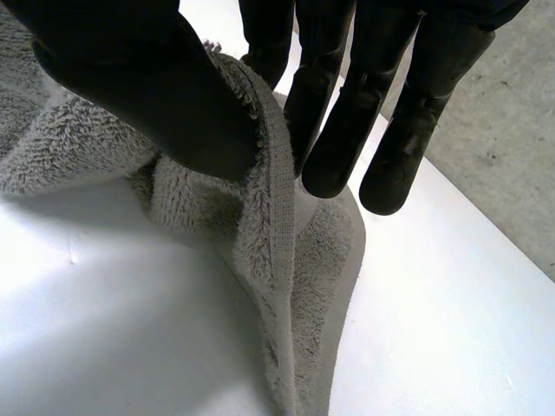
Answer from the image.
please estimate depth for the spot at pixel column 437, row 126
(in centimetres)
61.9
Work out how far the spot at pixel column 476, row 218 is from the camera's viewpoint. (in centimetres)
56.0
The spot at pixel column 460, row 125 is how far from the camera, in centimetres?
59.7
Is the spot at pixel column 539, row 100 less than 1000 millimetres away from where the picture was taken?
Yes
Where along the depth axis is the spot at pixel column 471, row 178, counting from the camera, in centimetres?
60.0
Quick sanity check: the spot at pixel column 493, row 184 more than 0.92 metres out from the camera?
No
